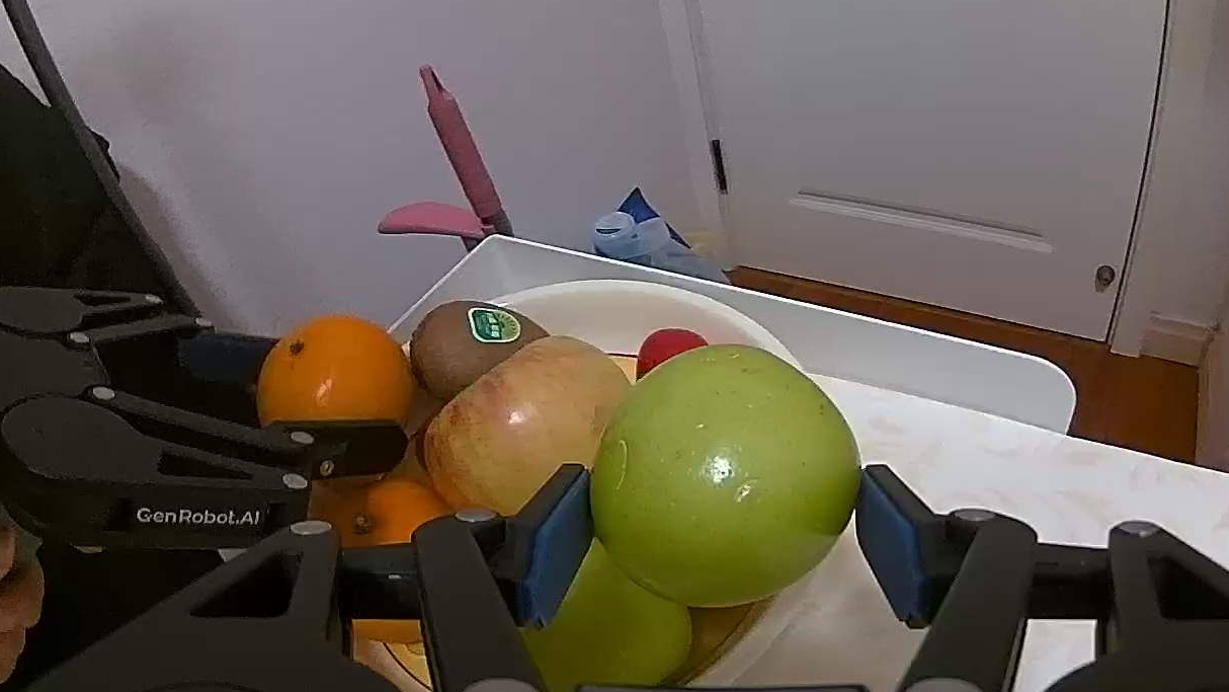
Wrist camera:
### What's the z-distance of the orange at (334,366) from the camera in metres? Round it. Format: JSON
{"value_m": 0.23}

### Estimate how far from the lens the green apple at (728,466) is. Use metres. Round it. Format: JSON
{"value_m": 0.12}

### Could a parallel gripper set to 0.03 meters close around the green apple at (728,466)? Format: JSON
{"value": false}

